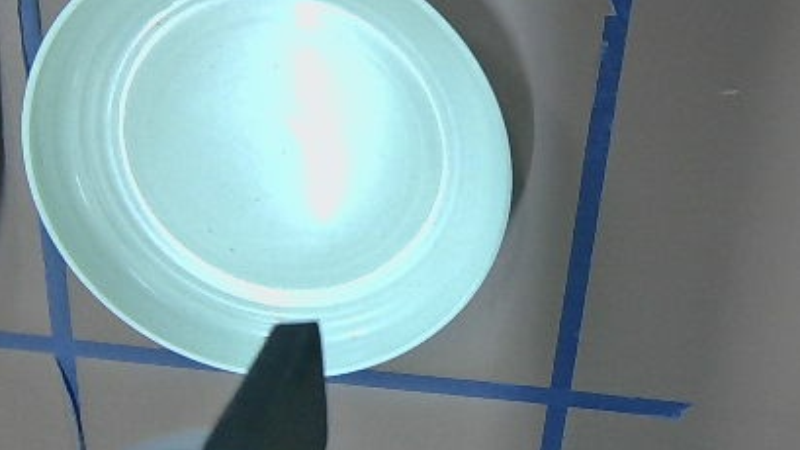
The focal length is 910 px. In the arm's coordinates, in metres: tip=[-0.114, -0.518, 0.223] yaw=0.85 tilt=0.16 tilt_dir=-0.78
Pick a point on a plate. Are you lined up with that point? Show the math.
Plate: pixel (270, 145)
Where the gripper would land: (573, 20)
Error right in the picture ≈ -0.127 m
Error up in the picture ≈ -0.051 m
Picture right, in the arm's axes = (cos(yaw), sin(yaw)) = (cos(0.85), sin(0.85)) = (0.660, 0.751)
Picture up, in the arm's axes = (-sin(yaw), cos(yaw)) = (-0.751, 0.660)
Move = error right · picture right + error up · picture up = -0.127 · (0.660, 0.751) + (-0.051) · (-0.751, 0.660) = (-0.046, -0.129) m
New position = tip + move = (-0.114, -0.518) + (-0.046, -0.129) = (-0.160, -0.647) m
Length of the move = √((-0.046)² + (-0.129)²) = 0.137 m
Lined up (within 0.02 m)? 0.137 ≥ 0.02, so no
